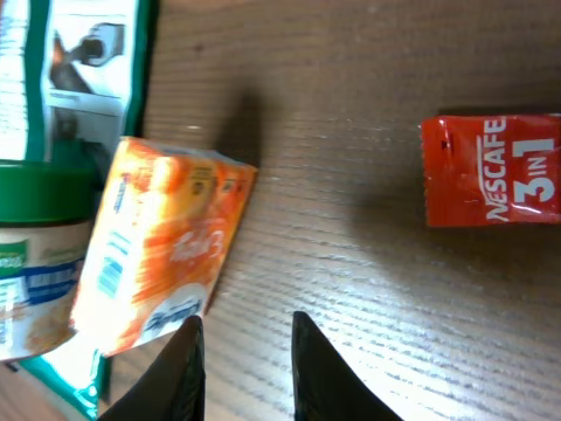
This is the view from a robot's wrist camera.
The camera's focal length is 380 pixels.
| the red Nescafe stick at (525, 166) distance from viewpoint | 107 mm |
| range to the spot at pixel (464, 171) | 116 mm |
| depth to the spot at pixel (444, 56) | 125 mm |
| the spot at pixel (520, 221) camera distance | 112 mm |
